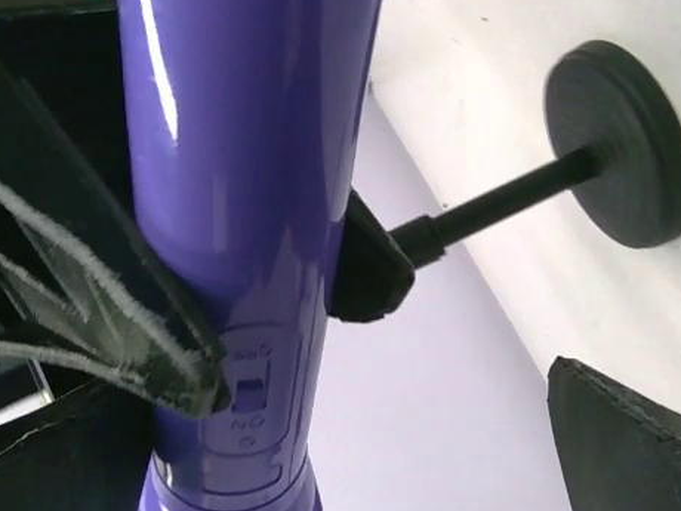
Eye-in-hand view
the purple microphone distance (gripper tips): 92 mm
